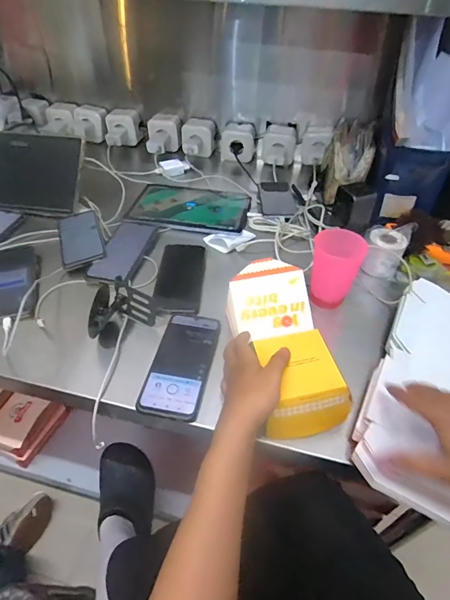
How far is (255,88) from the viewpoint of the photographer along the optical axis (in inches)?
70.49

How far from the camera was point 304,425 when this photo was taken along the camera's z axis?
45.4 centimetres

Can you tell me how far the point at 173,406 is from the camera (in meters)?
0.48

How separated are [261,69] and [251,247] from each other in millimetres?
1414

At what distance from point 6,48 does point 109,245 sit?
1.25 m

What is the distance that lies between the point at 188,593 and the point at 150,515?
604 millimetres

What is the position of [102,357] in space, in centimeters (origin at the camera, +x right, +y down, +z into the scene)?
(-18.4, 8.6, 55.7)

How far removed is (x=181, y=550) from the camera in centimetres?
32.4

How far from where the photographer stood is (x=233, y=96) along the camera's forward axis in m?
1.80

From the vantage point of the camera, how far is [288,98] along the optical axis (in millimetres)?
1581

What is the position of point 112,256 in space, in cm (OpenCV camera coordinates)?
(-21.1, -8.1, 69.6)

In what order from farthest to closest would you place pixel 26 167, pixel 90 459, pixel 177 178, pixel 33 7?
pixel 33 7
pixel 90 459
pixel 177 178
pixel 26 167

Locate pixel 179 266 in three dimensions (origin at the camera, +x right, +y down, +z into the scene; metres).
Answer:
(-0.084, -0.063, 0.695)

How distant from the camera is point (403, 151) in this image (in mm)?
745

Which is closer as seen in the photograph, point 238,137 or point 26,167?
point 26,167

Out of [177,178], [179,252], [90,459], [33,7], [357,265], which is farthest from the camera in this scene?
[33,7]

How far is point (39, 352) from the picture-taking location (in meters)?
0.60

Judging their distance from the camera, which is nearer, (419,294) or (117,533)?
(419,294)

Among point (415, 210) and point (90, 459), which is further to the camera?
point (90, 459)

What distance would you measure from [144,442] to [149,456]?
0.04m

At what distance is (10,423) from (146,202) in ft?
2.58

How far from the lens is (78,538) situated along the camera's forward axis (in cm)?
120.5

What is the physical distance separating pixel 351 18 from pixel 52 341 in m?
1.42
